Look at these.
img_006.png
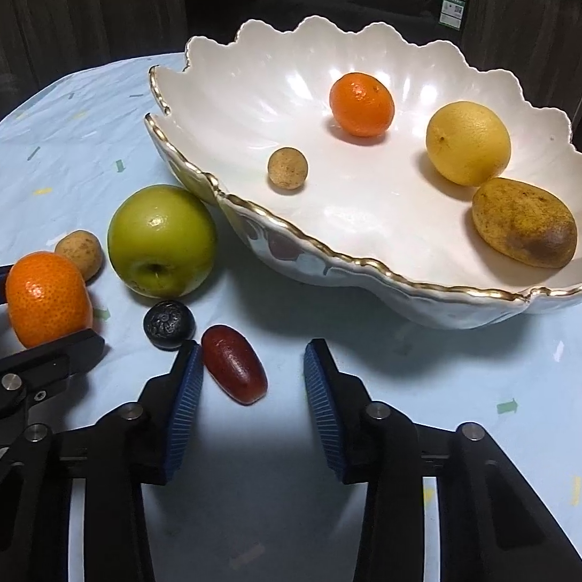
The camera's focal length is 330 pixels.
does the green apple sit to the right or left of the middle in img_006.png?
left
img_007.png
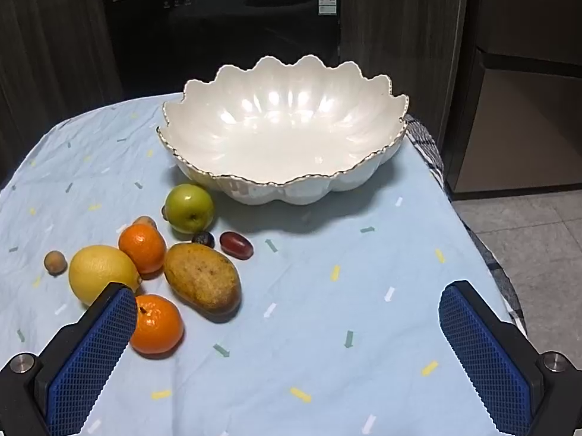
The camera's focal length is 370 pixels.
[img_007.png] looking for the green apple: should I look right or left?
left
